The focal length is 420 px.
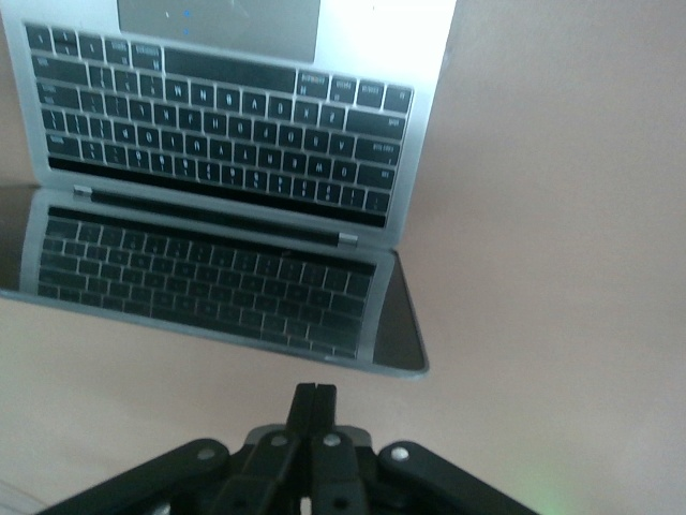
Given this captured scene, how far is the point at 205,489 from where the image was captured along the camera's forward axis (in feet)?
0.341

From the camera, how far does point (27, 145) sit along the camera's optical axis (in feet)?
1.080

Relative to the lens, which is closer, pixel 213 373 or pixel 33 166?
pixel 33 166

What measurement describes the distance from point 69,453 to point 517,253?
55.3 centimetres

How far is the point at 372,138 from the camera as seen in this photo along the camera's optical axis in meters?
0.295

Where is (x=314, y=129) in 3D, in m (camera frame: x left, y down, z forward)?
(0.022, -0.093, 0.297)

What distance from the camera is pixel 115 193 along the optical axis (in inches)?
13.21

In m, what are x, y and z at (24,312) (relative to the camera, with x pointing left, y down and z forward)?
(0.318, 0.053, 0.406)

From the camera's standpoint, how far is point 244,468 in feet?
0.341

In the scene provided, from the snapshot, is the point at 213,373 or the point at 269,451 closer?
the point at 269,451

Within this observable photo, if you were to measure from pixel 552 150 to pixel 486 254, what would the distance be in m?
0.090

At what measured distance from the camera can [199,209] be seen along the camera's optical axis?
33.3 cm

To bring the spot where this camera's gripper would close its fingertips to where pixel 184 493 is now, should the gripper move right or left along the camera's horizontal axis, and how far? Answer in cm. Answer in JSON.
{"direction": "left", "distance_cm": 2.8}

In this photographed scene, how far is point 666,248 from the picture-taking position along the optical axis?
316mm

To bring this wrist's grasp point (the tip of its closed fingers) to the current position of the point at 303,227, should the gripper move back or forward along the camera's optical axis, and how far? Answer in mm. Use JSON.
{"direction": "forward", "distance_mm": 165}

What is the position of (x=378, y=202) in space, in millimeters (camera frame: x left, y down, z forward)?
(-25, -43, 315)

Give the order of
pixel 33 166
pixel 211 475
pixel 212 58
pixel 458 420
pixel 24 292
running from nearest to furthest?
pixel 211 475 < pixel 24 292 < pixel 212 58 < pixel 33 166 < pixel 458 420

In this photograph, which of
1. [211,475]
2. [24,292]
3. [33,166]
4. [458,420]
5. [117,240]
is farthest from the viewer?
[458,420]

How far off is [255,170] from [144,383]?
271 millimetres

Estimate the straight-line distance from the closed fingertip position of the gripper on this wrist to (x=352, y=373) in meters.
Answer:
0.241

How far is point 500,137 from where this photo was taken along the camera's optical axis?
29.4 centimetres

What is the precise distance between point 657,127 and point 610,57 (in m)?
0.060

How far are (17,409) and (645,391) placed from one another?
65.8cm

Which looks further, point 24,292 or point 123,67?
point 123,67

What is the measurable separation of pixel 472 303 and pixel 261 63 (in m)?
0.248

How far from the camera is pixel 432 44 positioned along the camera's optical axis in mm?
265

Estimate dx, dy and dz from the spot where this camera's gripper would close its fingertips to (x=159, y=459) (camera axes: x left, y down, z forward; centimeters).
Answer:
(3.8, -0.7, -5.6)
